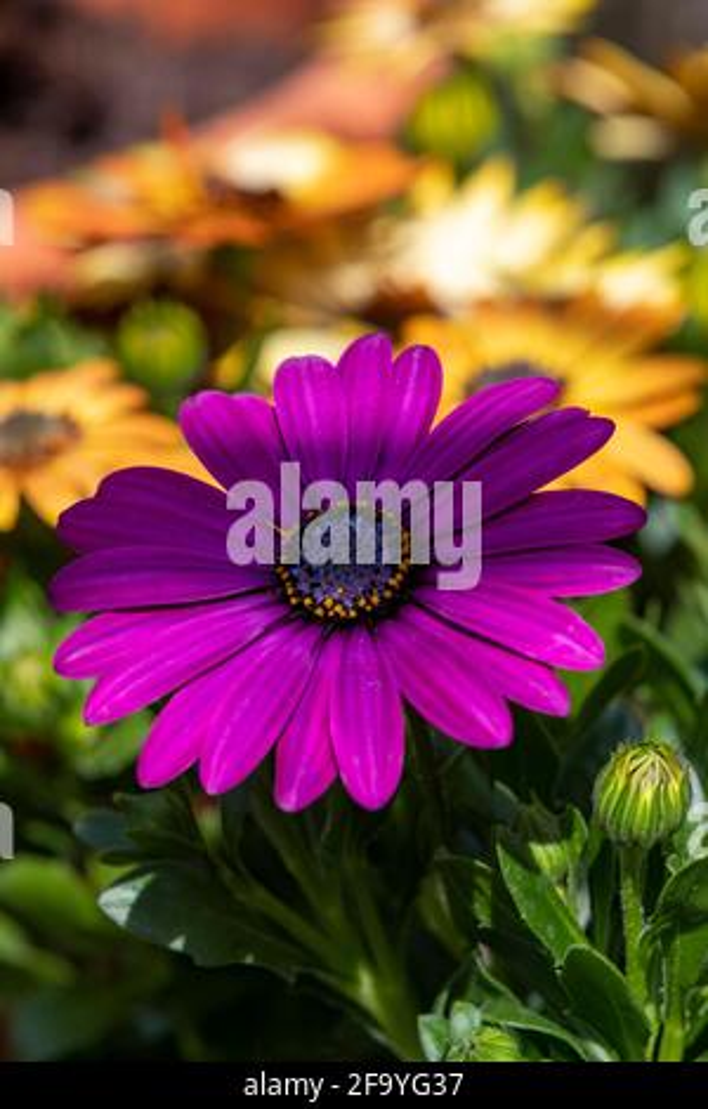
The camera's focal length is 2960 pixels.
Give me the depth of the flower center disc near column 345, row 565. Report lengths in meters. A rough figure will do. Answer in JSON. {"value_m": 0.32}
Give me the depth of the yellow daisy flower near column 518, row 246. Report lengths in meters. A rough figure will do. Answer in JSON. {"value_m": 0.55}
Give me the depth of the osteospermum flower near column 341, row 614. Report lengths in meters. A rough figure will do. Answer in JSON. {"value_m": 0.32}
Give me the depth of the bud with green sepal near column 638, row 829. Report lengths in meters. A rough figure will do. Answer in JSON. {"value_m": 0.30}
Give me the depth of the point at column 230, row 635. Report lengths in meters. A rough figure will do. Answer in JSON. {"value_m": 0.31}
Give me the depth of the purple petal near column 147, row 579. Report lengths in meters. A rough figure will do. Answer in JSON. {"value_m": 0.31}
